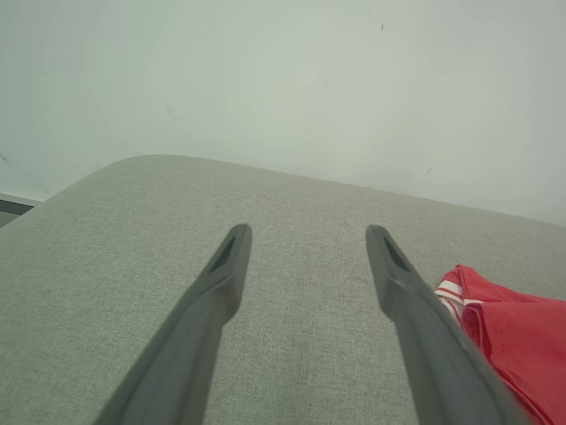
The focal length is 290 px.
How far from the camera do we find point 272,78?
0.588 meters

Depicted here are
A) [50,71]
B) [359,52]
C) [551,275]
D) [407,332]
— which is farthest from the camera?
[50,71]

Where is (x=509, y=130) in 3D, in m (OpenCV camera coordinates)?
(0.476, -0.173, 0.572)

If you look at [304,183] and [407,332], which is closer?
[407,332]

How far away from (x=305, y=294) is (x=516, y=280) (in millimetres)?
239

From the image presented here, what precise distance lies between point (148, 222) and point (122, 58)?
472 mm

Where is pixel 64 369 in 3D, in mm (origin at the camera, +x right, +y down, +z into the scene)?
(-141, 101, 182)

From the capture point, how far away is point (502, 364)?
188 mm

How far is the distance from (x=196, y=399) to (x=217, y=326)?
0.018 meters

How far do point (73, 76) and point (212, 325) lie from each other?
0.778 meters

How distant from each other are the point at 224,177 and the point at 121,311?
251 mm

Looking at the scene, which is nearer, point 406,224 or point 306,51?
point 406,224

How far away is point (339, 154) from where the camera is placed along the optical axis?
0.641 metres

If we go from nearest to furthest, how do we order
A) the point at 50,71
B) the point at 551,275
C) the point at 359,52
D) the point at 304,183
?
the point at 551,275 → the point at 304,183 → the point at 359,52 → the point at 50,71

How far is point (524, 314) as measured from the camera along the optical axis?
209mm

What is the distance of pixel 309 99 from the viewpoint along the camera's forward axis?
0.597 m

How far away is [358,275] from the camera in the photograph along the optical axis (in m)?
0.270

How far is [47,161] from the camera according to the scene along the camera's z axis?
744 millimetres

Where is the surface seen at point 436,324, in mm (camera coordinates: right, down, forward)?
(37, 27, 65)

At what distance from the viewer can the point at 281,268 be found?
268 millimetres

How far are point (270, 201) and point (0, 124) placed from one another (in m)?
0.784

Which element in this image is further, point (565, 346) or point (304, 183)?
point (304, 183)

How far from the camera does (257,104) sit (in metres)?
0.614
